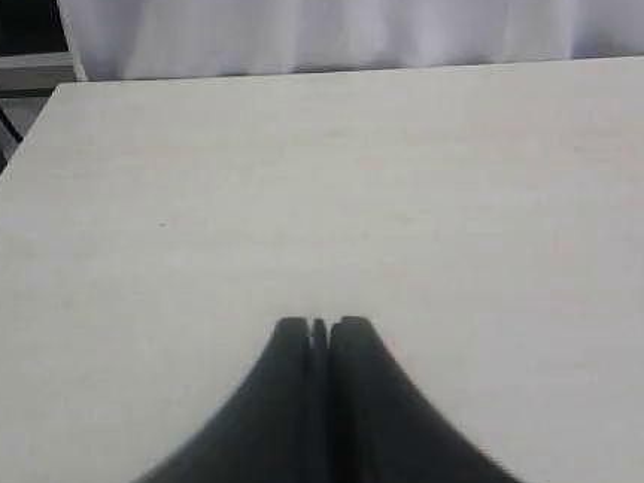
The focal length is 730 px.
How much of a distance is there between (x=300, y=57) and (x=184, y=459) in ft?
2.168

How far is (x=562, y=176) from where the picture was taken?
20.94 inches

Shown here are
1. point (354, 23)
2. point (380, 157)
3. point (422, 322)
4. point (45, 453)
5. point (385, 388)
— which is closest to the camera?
point (385, 388)

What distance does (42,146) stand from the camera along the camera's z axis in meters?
0.619

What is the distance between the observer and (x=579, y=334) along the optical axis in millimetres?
405

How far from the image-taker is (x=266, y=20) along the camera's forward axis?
2.241ft

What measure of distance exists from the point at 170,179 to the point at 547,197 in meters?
0.279

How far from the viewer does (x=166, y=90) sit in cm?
69.4

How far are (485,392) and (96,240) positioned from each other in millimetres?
279

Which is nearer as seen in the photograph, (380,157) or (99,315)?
(99,315)

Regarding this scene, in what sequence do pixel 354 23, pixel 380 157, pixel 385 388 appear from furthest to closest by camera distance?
pixel 354 23 > pixel 380 157 > pixel 385 388

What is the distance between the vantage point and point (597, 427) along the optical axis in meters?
0.356

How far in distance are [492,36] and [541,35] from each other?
0.152 feet

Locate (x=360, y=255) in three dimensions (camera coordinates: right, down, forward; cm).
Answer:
(2.4, 0.9, 47.2)

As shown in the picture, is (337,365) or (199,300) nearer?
(337,365)

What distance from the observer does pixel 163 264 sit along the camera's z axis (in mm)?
478

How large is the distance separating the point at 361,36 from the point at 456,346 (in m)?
0.385

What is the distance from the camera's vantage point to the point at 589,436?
352 mm

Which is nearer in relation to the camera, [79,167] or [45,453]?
[45,453]

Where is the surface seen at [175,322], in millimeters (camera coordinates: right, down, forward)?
(-86, 47, 433)

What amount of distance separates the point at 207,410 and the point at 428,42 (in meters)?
0.449

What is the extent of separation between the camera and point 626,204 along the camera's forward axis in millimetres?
498

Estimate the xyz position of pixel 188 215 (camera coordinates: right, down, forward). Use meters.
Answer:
(-0.095, -0.019, 0.521)
